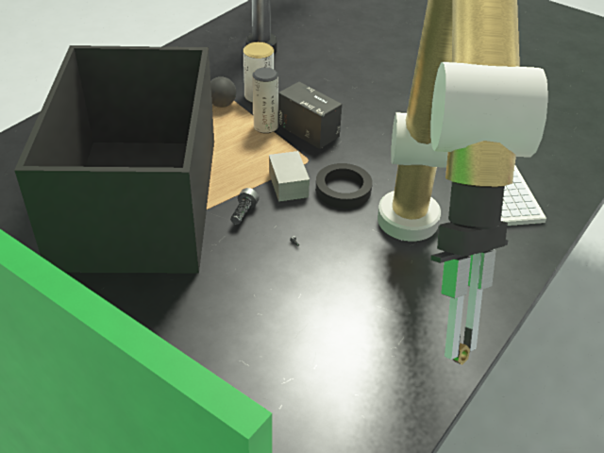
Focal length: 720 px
- sensor-to-point (459, 251) distance: 2.3ft
- the can at (265, 100) z-depth: 4.9ft
- estimated 3D distance, the block at (289, 176) to the box at (310, 114): 0.6ft
- point (116, 223) camera depth: 3.8ft
- the can at (265, 100) ↔ point (459, 251) distance: 2.8ft
